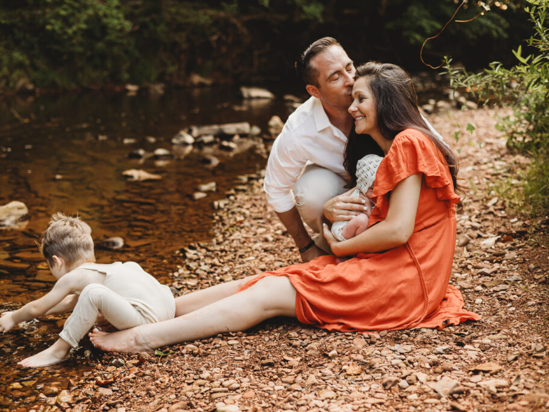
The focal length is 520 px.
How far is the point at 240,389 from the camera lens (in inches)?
100

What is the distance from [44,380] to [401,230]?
2.11m

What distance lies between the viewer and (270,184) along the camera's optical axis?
3830 millimetres

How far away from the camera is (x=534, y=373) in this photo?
2.24m

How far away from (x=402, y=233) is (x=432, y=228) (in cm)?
25

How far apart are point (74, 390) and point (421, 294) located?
194 centimetres

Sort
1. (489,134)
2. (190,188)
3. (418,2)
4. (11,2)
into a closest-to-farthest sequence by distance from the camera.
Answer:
1. (190,188)
2. (489,134)
3. (11,2)
4. (418,2)

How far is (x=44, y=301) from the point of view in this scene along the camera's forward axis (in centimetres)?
309

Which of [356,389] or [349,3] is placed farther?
[349,3]

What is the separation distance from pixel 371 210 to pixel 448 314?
73 centimetres

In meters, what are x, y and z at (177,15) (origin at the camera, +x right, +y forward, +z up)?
(-3.21, 17.29, 6.31)

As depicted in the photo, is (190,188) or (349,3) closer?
(190,188)

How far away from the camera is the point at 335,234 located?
10.4 ft

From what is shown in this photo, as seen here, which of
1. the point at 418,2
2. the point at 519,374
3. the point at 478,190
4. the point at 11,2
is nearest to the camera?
the point at 519,374

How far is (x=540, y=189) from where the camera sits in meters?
4.10

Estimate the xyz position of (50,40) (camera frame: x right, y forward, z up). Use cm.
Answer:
(-660, 1537, 489)

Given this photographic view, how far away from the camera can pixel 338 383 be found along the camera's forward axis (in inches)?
96.9

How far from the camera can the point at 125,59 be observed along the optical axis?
16.4 metres

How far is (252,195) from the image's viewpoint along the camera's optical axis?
6.28 meters

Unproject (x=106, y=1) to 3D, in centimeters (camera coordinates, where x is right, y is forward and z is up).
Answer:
(-529, 1641, 643)

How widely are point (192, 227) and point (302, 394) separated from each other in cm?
311

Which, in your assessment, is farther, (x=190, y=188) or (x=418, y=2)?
(x=418, y=2)

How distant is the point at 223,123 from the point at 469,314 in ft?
27.3
